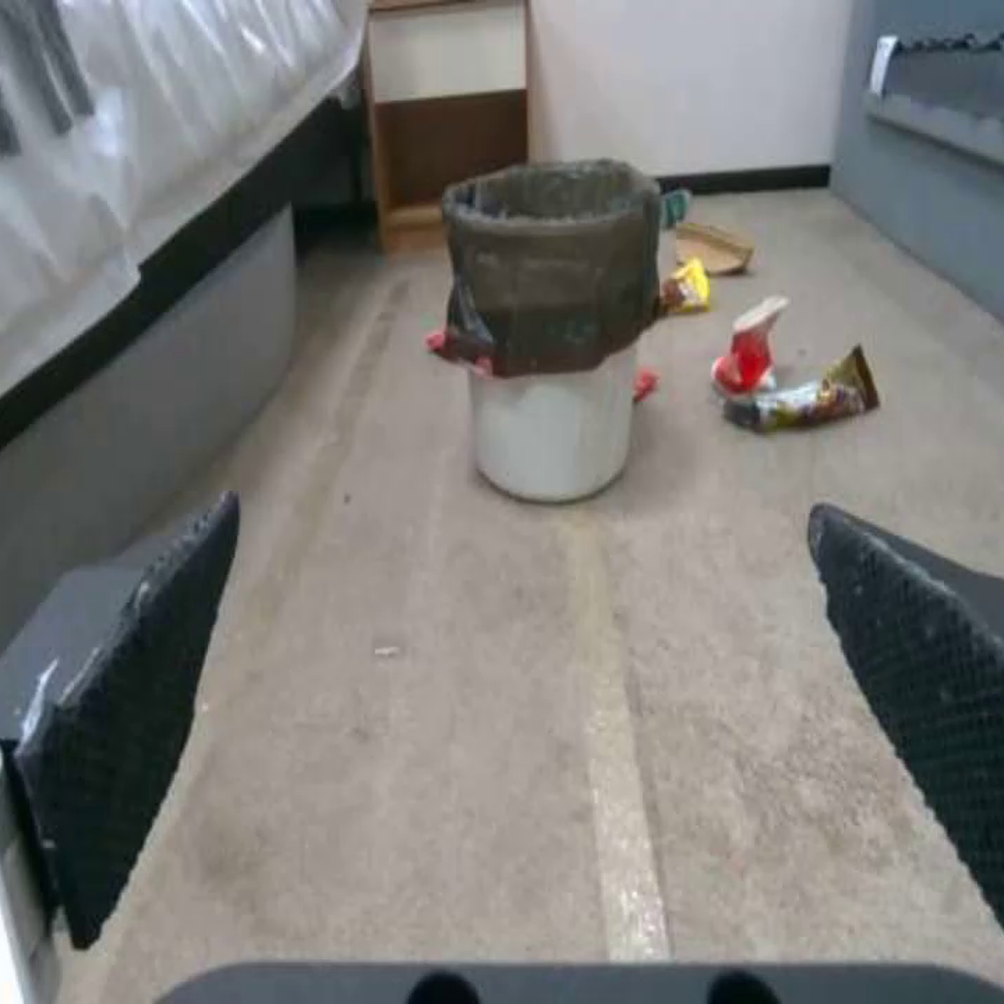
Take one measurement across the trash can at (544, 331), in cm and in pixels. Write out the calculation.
Real span ≈ 22.6 cm
Opposite edges: (446, 335), (644, 328)
Span in pixels = √((644 - 446)² + (335 - 328)²) = 198 px
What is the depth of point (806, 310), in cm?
123.7
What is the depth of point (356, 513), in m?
0.863
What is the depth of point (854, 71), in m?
1.688
